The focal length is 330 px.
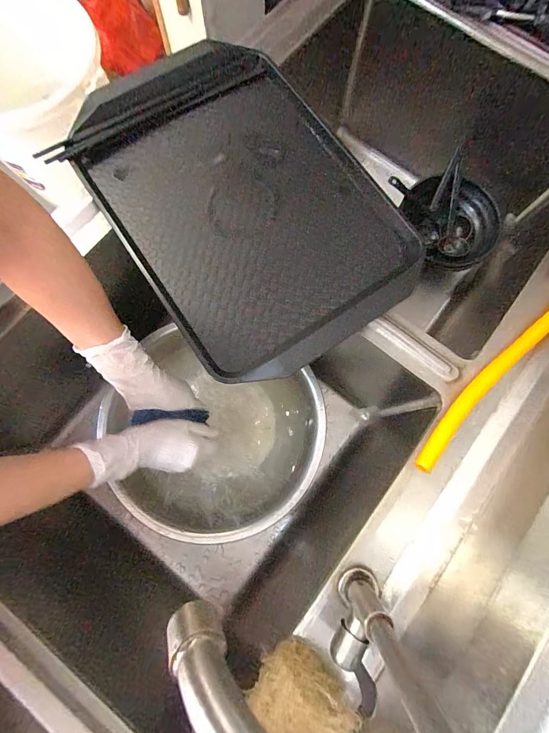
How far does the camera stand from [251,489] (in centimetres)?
55.6

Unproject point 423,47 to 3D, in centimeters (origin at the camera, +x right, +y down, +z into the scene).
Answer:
(25.0, -53.4, 55.5)

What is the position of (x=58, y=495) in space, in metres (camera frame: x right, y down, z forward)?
(-0.228, 0.136, 0.349)

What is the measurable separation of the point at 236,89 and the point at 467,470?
1.844 ft

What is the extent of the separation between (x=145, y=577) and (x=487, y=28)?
1009 millimetres

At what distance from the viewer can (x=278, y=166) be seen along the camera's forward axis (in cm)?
43.9

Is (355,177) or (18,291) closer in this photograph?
(18,291)

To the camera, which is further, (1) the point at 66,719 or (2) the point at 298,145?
(2) the point at 298,145

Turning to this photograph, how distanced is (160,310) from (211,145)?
0.258 meters

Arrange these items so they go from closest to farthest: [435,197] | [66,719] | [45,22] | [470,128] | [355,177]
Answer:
[66,719] < [355,177] < [470,128] < [435,197] < [45,22]

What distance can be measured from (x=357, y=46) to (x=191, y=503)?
84.9 centimetres

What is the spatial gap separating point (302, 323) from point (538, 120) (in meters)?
0.563

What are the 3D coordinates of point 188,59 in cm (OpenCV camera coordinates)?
(-11.4, -40.5, 43.8)

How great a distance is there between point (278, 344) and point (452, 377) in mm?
211

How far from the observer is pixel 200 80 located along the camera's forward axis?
1.444ft

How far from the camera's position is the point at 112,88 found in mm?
426

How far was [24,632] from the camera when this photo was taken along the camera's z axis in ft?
1.053

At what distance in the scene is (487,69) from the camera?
53.2 cm

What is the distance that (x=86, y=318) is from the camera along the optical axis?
1.225 feet

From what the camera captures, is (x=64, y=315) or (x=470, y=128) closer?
(x=64, y=315)

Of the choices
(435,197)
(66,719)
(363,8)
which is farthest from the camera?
(435,197)

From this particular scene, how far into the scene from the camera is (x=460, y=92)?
1.905 ft

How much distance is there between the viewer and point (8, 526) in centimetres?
48.6
